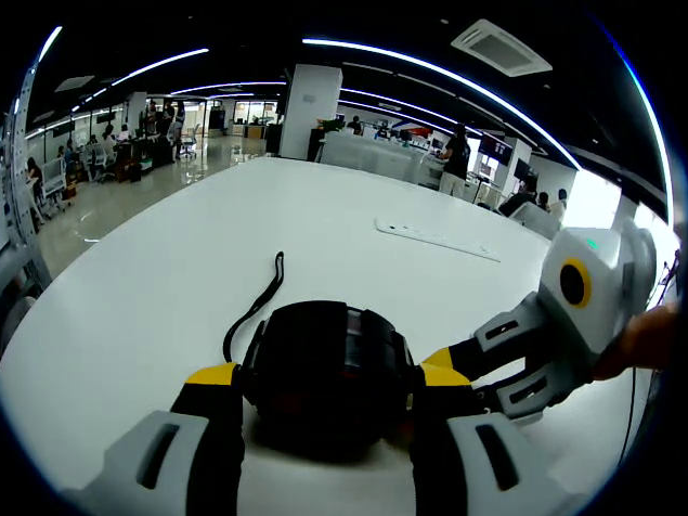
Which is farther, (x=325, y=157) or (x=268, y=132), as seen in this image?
(x=268, y=132)

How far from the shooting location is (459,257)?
15.20 inches

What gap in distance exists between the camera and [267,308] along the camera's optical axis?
0.655 ft

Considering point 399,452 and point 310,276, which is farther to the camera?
point 310,276

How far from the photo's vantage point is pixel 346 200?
51.9 cm

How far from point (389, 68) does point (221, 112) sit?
431.3cm

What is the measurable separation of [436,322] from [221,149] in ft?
18.130

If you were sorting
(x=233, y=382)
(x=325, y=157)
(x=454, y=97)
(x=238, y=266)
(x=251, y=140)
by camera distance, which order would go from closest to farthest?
(x=233, y=382)
(x=238, y=266)
(x=325, y=157)
(x=454, y=97)
(x=251, y=140)

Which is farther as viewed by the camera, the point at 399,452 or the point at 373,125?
the point at 373,125

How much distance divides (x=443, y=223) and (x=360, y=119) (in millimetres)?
6050

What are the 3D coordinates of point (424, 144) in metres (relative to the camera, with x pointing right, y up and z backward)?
(2.126, 2.983, -5.244)

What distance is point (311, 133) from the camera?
14.074 feet

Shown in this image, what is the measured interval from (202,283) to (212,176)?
1.544 feet

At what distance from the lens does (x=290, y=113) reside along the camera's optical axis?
433.1 centimetres

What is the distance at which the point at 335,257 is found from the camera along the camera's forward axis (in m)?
0.299

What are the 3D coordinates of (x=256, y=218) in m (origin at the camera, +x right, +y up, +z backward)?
(-0.144, 0.066, -0.354)

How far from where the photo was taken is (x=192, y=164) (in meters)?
3.474

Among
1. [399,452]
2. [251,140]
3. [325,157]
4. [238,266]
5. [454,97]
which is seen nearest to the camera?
[399,452]

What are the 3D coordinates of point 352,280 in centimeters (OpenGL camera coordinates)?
(1.0, -2.6, -26.3)

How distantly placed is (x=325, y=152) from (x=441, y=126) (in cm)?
607.3

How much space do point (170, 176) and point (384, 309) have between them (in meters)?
4.083

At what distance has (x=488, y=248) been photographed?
0.468 m

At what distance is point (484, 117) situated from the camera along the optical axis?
4288 mm
